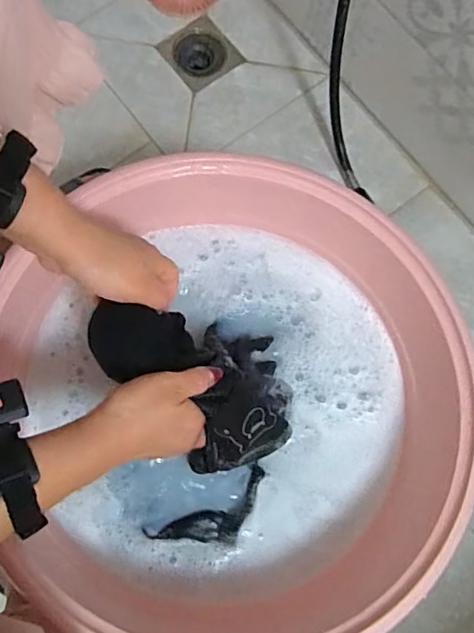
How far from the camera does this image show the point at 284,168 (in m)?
0.551

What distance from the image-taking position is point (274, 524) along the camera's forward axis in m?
0.545

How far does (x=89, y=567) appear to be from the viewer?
471 millimetres

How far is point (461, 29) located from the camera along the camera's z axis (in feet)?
2.301

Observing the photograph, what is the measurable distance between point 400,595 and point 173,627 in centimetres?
19.5

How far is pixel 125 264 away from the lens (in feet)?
1.309

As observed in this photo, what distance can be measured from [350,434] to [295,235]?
222mm

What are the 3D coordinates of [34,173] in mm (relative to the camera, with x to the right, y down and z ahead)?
(-142, -95, 361)

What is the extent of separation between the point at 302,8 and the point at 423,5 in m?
0.233

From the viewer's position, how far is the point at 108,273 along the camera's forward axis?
394mm

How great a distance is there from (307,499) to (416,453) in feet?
0.543

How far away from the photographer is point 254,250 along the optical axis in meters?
0.617

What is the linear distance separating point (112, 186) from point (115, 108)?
0.386 metres

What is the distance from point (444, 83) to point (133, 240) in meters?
0.538

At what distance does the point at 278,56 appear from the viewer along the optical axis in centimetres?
91.8

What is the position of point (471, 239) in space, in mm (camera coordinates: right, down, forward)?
(334, -105, 859)

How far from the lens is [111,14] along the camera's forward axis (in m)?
0.893

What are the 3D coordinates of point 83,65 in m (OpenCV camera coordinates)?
(-0.151, -0.231, 0.515)
